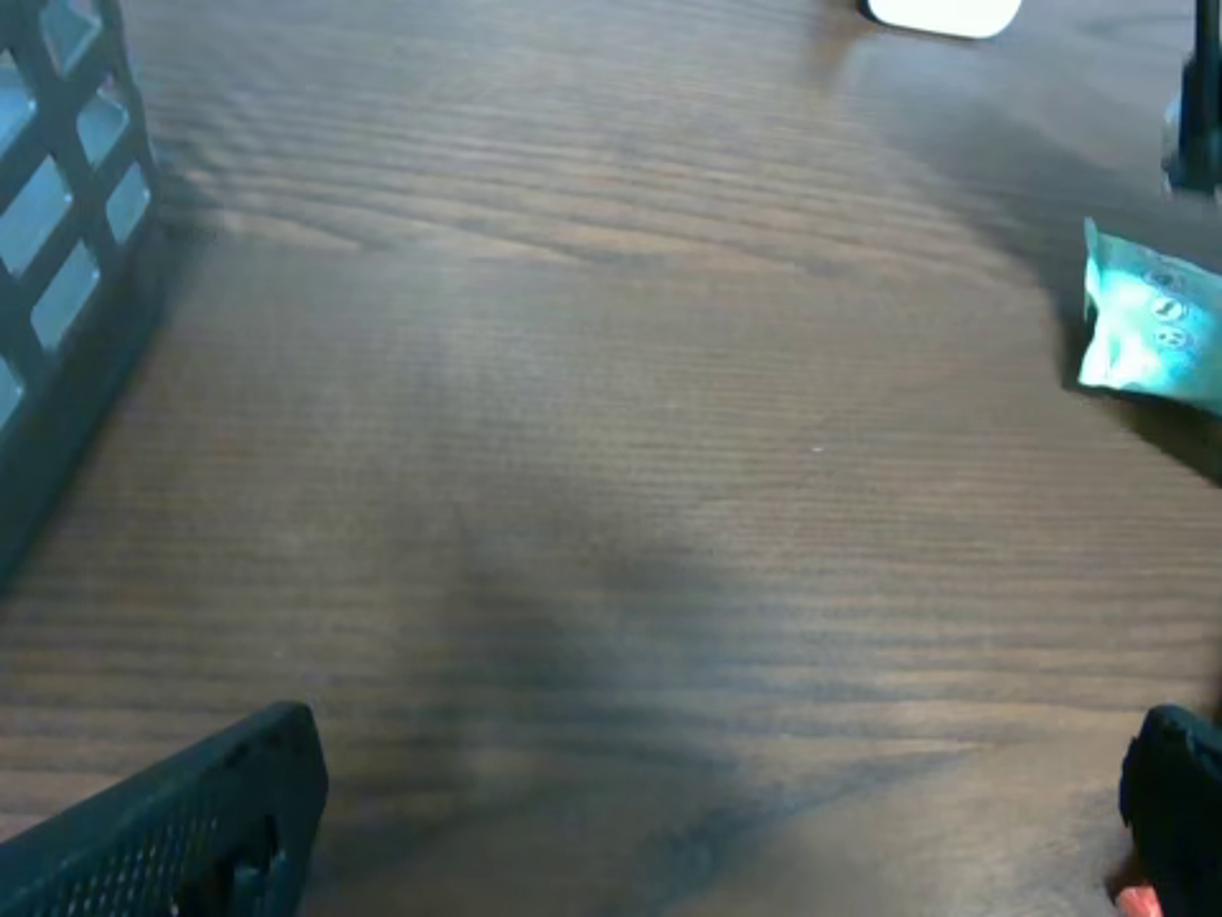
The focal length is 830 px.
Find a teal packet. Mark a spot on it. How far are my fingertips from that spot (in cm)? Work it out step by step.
Where the fingertips would meet: at (709, 753), depth: about 9.5 cm
Teal packet: at (1190, 327), depth: about 28.5 cm
Ahead = object depth - fingertip depth = 28.5 - 9.5 = 19.0 cm
Right of the fingertips: about 16.5 cm
Down from the fingertips: about -8.0 cm
Distance = sqrt(ahead^2 + right^2 + down^2) = sqrt(19.0^2 + 16.5^2 + (-8.0)^2) = 26.4 cm
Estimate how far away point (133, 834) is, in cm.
6.9
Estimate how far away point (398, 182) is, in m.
0.303
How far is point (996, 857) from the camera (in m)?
0.204
